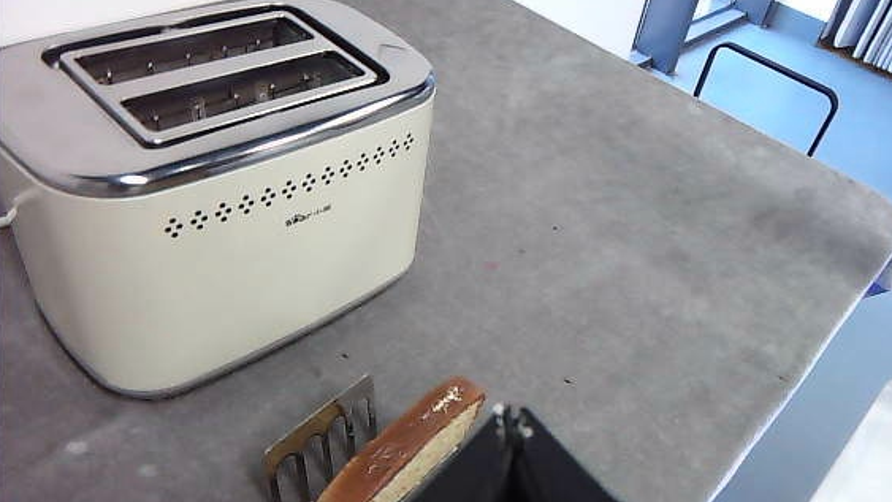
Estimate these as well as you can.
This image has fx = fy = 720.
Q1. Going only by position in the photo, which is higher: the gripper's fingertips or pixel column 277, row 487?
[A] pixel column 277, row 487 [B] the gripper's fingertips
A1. [B] the gripper's fingertips

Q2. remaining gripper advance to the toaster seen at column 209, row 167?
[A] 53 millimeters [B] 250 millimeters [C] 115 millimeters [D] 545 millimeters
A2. [B] 250 millimeters

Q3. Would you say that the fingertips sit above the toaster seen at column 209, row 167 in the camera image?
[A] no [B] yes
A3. [A] no

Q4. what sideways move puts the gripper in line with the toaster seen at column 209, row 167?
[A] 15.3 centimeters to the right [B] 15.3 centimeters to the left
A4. [B] 15.3 centimeters to the left

